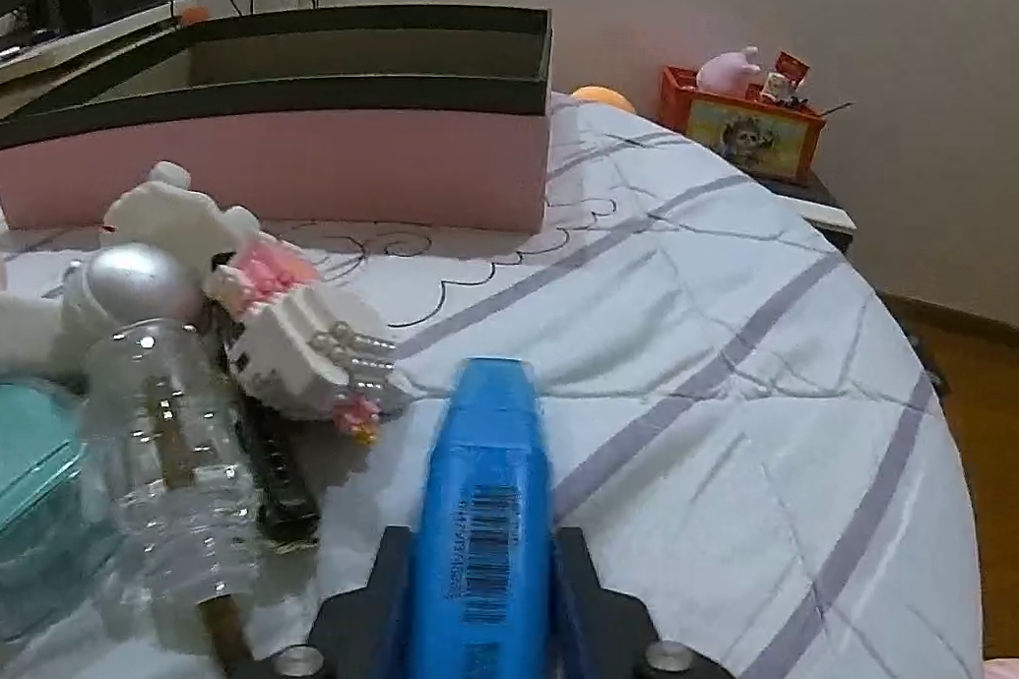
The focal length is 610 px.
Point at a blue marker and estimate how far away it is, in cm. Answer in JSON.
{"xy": [481, 549], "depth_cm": 10.1}
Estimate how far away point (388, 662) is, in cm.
8.1
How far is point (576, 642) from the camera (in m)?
0.09
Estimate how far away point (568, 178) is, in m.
0.26
